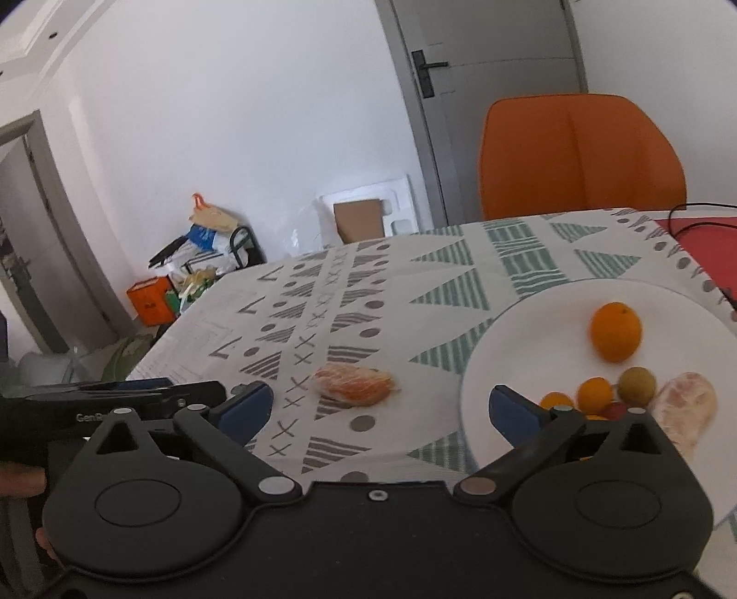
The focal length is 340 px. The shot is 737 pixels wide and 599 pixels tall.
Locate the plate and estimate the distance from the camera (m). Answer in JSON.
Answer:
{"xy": [530, 323], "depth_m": 0.227}

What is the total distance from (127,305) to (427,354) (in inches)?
110.79

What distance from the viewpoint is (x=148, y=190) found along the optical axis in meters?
1.766

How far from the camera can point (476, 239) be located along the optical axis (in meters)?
0.413

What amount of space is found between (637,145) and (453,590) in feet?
2.622

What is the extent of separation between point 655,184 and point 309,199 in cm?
155.8

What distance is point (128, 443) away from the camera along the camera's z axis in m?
0.069

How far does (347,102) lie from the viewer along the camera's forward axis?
1.408m

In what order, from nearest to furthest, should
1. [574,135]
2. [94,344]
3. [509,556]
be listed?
[509,556]
[574,135]
[94,344]

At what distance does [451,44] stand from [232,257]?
1.523m

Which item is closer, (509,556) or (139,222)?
(509,556)

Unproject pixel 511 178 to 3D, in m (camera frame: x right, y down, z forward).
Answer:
(0.248, -0.237, 0.580)

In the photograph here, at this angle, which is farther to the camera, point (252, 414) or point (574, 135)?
point (574, 135)

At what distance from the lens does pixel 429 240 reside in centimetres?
44.5

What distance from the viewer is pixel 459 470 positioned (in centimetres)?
18.3

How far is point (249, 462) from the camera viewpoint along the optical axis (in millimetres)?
62

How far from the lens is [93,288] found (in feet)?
6.607

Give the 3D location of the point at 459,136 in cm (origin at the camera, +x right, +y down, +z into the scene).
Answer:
(37.0, -76.9, 141.1)
